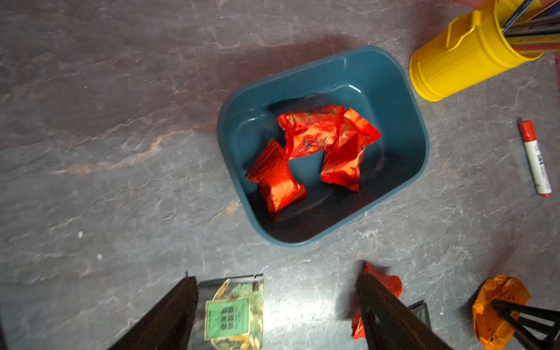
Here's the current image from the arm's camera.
From the viewpoint of this photo, the surface at x=437, y=118 is 344mm away.
The surface at x=421, y=253 sits 314mm from the camera.
Checking the surface at x=401, y=126 against the surface at x=175, y=281, the one with less depth is the surface at x=175, y=281.
